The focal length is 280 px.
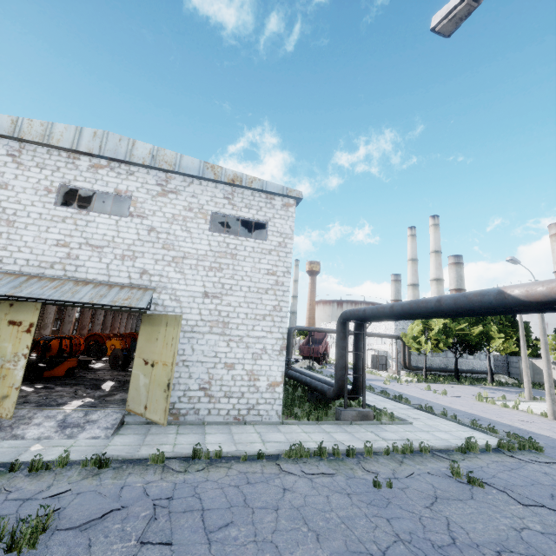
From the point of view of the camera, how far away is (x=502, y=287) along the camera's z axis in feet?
22.5

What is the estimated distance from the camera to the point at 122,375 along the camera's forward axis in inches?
739

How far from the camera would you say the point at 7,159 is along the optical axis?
1162 cm

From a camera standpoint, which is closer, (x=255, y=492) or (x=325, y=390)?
(x=255, y=492)

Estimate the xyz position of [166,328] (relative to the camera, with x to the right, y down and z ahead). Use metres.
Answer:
(-4.30, 1.96, 10.71)

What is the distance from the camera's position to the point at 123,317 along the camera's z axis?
51969mm

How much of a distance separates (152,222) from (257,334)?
7.05 m

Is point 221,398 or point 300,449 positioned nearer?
point 300,449

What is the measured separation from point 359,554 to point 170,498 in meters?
4.06

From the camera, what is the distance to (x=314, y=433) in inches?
449

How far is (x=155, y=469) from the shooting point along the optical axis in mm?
7457

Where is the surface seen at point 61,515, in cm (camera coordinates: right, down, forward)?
(-420, 460, 539)

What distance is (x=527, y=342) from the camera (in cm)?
4753

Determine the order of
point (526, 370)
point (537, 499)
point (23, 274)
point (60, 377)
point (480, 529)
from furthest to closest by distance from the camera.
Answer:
1. point (526, 370)
2. point (60, 377)
3. point (23, 274)
4. point (537, 499)
5. point (480, 529)

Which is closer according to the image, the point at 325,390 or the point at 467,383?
the point at 325,390

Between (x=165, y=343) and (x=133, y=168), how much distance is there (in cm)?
830

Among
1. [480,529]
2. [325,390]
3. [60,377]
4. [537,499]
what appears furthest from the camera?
[60,377]

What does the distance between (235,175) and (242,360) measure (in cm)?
901

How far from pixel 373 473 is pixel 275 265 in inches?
357

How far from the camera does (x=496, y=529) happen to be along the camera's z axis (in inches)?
238

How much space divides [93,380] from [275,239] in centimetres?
1348

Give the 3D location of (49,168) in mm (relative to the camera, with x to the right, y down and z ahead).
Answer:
(-9875, -4741, 11992)

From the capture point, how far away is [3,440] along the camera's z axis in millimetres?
8500
